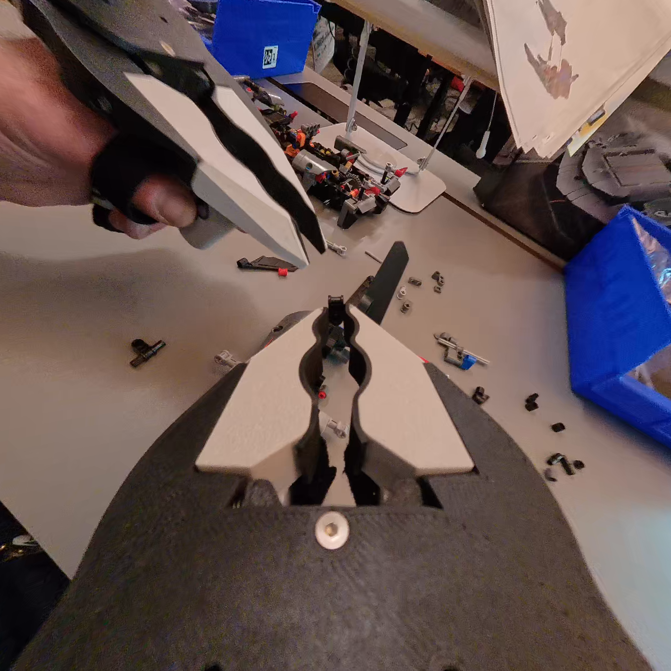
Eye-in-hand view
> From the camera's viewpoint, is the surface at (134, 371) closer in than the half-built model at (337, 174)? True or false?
True.
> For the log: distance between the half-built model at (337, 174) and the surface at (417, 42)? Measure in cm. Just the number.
16.7
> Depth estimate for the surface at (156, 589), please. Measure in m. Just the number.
0.043
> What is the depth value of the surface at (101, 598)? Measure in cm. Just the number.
4.4
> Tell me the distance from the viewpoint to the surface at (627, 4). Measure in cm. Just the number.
29.8
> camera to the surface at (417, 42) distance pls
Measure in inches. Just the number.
12.7
